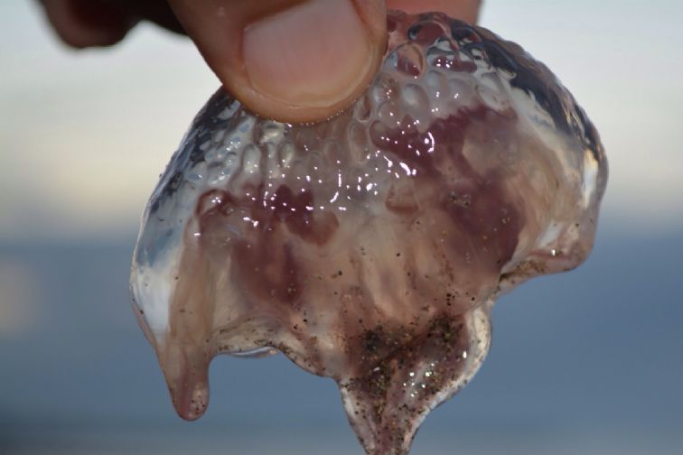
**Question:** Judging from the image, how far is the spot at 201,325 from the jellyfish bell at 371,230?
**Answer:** 23 mm

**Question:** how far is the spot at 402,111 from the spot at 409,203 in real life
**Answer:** 11 mm

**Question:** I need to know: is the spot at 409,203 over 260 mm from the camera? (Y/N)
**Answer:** N

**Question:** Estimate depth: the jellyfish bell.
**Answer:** 197 mm

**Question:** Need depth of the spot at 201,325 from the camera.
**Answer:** 199 mm

